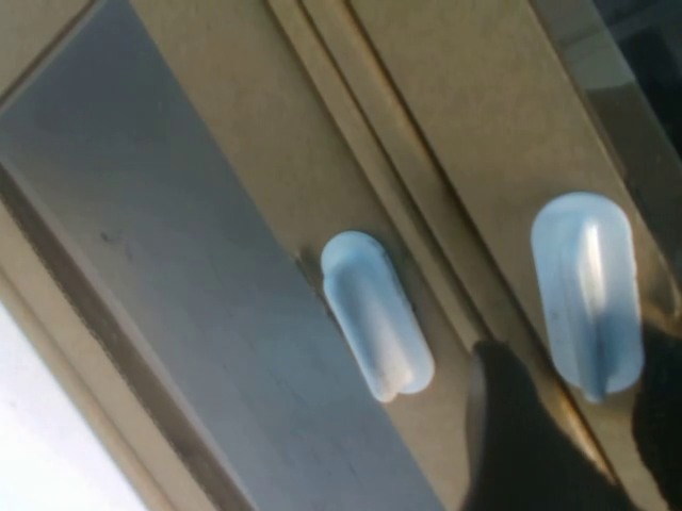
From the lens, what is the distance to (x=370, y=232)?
0.412ft

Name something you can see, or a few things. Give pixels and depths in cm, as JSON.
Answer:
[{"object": "pale blue handle", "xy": [587, 287], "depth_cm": 10.8}]

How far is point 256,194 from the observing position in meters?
0.133

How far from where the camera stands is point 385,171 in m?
0.118

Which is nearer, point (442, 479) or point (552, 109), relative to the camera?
point (552, 109)

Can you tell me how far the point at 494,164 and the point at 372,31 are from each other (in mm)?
31

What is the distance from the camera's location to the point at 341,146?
12.0 cm

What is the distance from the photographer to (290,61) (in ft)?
0.385

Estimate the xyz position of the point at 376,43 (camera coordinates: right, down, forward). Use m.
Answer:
(0.007, -0.037, 0.110)

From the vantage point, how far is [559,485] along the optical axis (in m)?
0.069

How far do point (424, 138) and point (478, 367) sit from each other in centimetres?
4.1

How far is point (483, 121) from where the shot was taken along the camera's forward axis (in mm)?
108

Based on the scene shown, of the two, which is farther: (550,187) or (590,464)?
(550,187)

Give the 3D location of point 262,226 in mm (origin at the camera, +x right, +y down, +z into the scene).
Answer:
(-15, -8, 142)

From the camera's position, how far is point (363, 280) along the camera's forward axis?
125 mm

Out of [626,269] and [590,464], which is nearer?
[590,464]

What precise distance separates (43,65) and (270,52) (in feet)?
0.217

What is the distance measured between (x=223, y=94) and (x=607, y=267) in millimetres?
77
